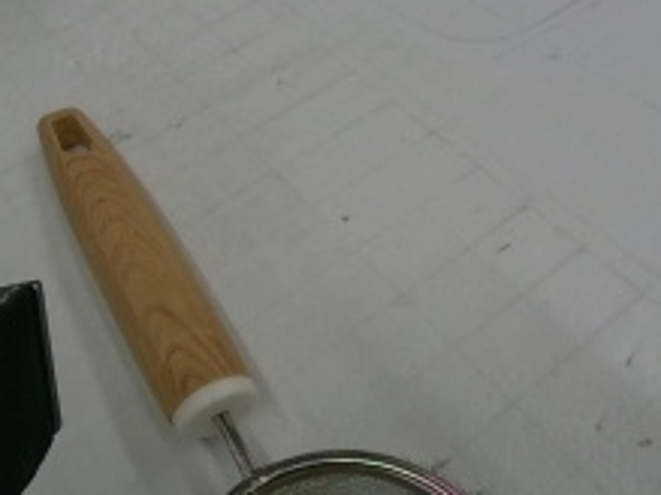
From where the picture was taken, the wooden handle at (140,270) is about 15.7 cm away.
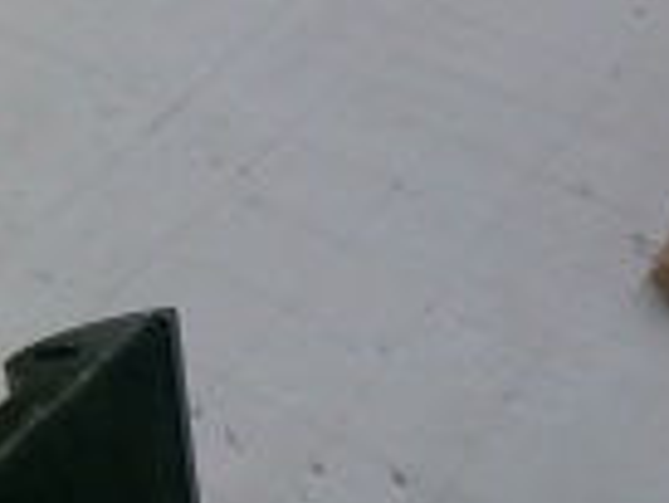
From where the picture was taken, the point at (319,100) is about 25.9 cm away.
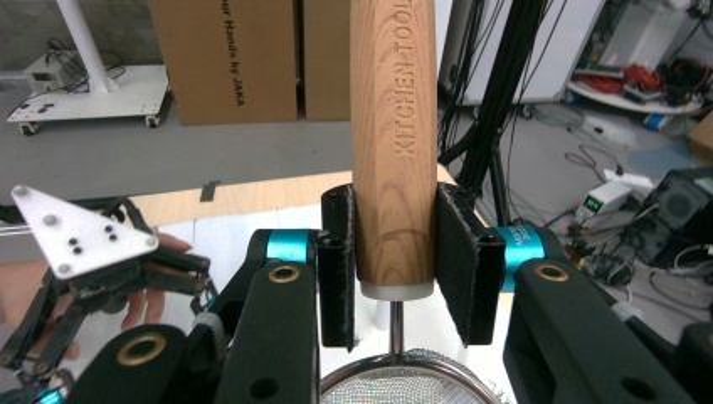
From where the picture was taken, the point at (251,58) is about 172.5 cm away.
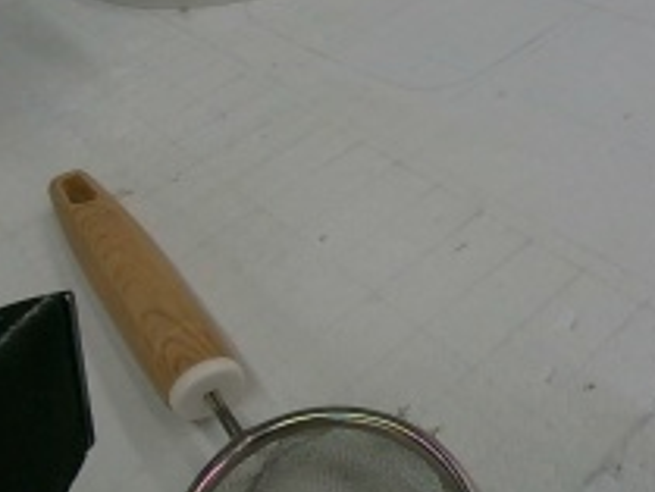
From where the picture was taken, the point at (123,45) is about 34.0 cm away.
